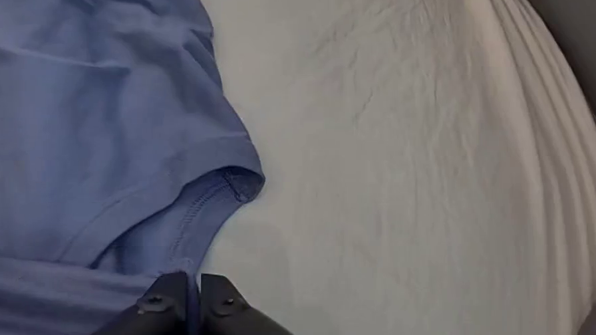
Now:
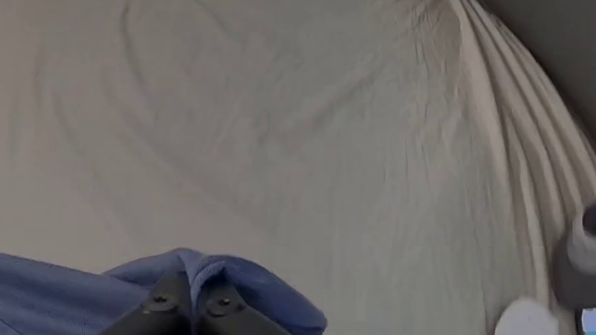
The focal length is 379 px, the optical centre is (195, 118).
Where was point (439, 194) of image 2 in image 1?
[458, 259]
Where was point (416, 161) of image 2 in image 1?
[425, 189]
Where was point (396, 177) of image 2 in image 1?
[394, 225]
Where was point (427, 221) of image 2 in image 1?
[437, 319]
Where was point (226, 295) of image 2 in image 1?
on the gripper
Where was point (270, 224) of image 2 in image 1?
out of view
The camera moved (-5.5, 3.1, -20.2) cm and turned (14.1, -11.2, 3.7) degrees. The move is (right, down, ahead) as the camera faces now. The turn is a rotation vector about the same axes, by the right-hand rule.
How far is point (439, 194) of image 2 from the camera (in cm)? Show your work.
Match in image 1: (458, 259)
Lens distortion: too large to triangulate
Estimated depth: about 32.1 cm
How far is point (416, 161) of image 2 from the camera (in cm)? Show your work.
Match in image 1: (425, 189)
Lens distortion: too large to triangulate
Estimated depth: about 35.7 cm
